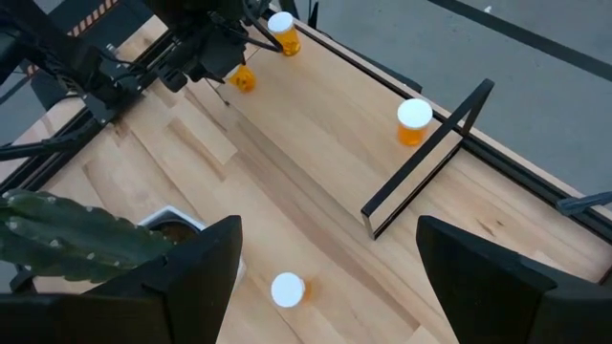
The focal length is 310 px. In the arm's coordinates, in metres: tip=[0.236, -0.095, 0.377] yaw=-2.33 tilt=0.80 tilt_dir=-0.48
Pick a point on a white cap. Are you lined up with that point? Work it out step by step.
White cap: at (415, 113)
Spot straight below the gripper: (381, 288)
Offset right in the image ≈ 0.069 m
Offset up in the image ≈ 0.213 m
Image right, in the arm's axes = (cos(yaw), sin(yaw)) = (cos(-2.33), sin(-2.33)) = (-0.688, -0.725)
Image up, in the arm's axes = (-sin(yaw), cos(yaw)) = (0.725, -0.688)
Move = offset right · image right + offset up · image up = 0.069 · (-0.688, -0.725) + 0.213 · (0.725, -0.688) = (0.107, -0.197) m
New position = tip + move = (0.236, -0.095) + (0.107, -0.197) = (0.343, -0.292) m
Distance to move = √(0.107² + (-0.197)²) = 0.224 m
Lined up (within 0.02 m)? 0.224 ≥ 0.02, so no
